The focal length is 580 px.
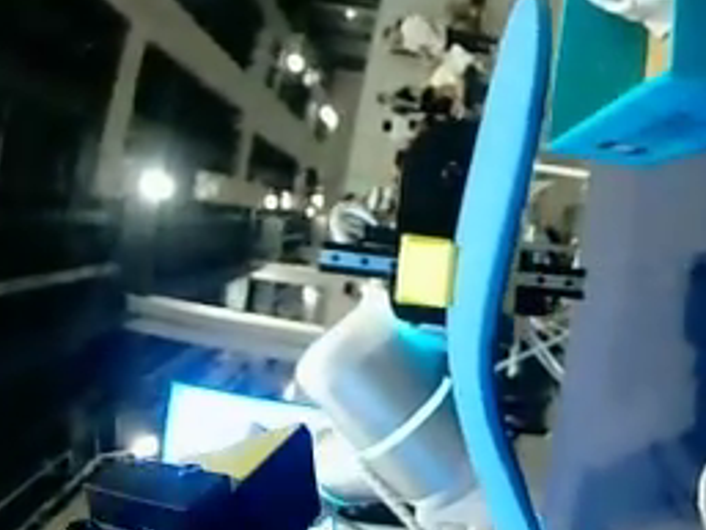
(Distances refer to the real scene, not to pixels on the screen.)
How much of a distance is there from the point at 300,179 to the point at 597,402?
696.3 centimetres

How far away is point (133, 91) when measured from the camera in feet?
20.01

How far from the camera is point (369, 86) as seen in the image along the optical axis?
687.9 centimetres

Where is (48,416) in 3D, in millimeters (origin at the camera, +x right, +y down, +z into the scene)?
(-3494, 1650, 5655)

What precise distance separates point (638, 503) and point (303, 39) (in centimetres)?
745.3

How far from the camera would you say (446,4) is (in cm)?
659.3

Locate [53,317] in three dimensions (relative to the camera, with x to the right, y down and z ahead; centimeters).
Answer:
(-329.2, 58.9, 565.2)

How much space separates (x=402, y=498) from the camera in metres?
0.48

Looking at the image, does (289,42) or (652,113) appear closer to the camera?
(652,113)

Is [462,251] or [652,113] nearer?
[462,251]

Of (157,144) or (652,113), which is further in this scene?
(157,144)

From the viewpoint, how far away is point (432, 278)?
221 millimetres

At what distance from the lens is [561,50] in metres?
0.72

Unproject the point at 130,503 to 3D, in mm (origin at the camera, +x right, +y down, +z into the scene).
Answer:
(-38, 37, 82)

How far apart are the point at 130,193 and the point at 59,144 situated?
135.0 cm

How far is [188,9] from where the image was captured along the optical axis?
21.405 ft

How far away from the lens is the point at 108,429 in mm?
6592

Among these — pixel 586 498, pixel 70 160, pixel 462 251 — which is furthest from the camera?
pixel 70 160

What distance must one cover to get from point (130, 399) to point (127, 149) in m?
3.00

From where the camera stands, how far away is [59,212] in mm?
5529

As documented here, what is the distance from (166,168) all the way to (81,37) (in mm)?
2158

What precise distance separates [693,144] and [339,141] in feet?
23.24

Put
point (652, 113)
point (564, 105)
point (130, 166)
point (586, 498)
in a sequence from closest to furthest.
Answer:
point (652, 113) < point (564, 105) < point (586, 498) < point (130, 166)
